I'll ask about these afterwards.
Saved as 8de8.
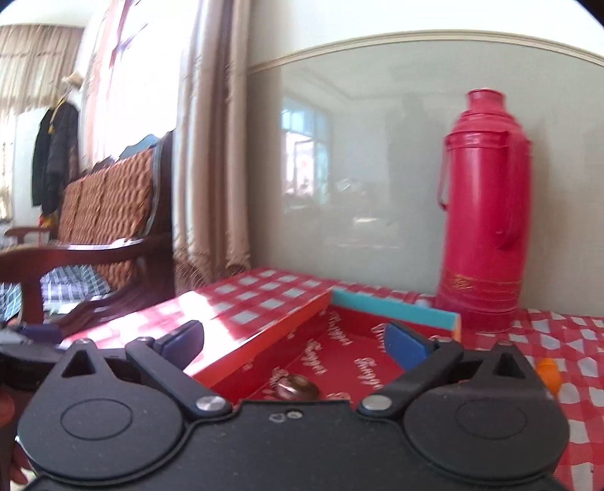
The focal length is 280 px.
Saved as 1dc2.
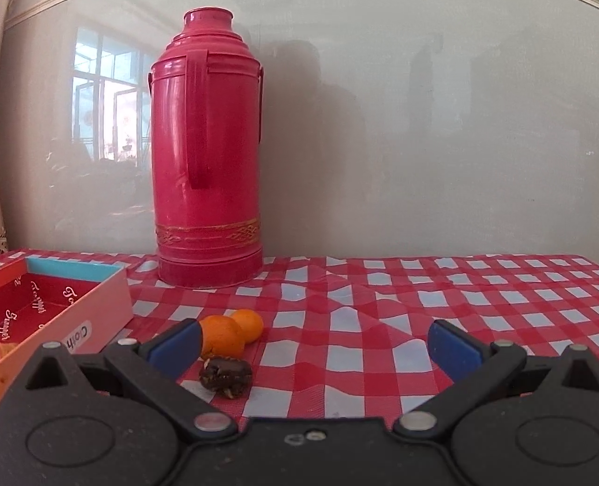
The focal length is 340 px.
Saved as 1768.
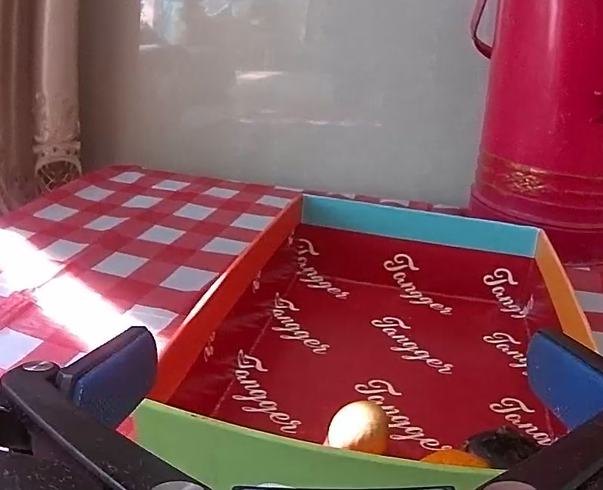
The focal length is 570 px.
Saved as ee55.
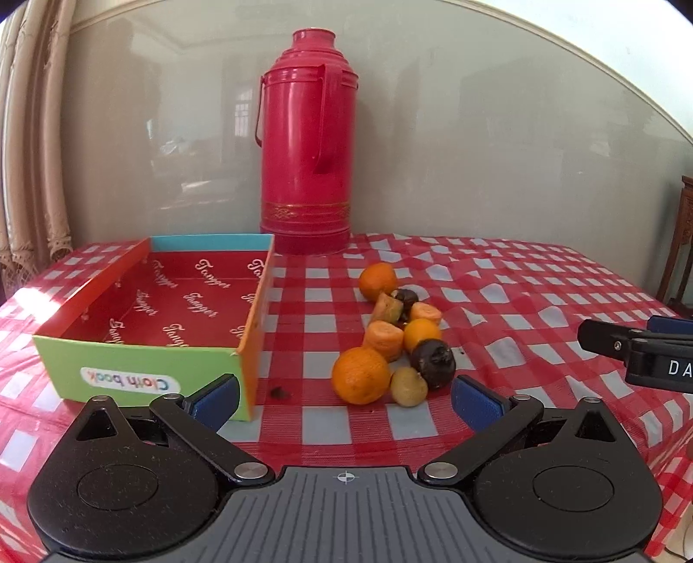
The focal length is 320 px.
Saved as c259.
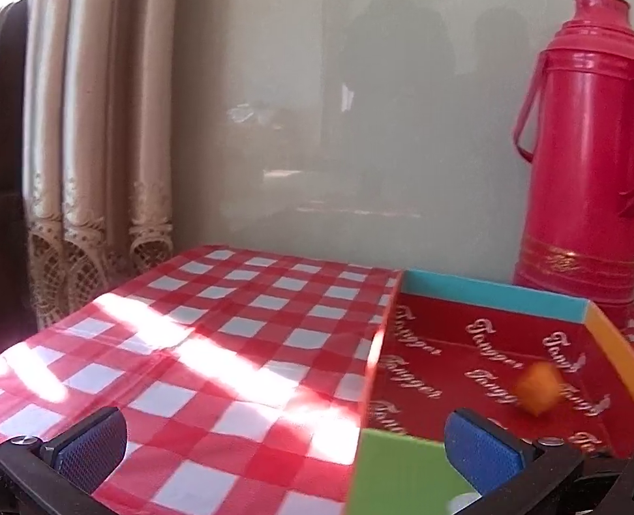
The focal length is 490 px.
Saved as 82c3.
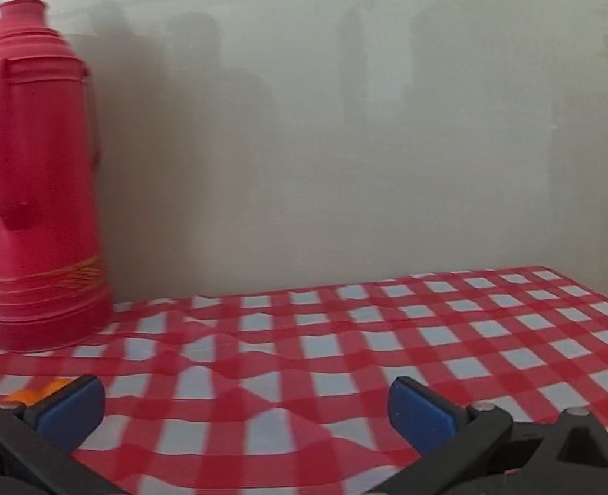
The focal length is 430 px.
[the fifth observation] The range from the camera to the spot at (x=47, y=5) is 51.5 centimeters.
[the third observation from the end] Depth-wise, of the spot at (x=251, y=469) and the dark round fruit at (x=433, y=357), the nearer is the spot at (x=251, y=469).
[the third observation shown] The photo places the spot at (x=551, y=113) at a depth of 41.6 centimeters.
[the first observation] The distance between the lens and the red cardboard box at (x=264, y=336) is 25.3 centimeters.
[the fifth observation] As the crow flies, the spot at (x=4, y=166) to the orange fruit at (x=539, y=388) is 73.5 centimeters.
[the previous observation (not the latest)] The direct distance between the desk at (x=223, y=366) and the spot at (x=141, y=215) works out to 37.5 centimeters.
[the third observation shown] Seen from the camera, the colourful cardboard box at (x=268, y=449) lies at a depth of 16.3 centimeters.
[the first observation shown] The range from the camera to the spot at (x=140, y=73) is 117.8 centimeters.
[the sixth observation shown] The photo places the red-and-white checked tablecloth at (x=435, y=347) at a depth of 36.8 centimeters.
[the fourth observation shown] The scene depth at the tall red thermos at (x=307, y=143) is 41.1 centimeters.
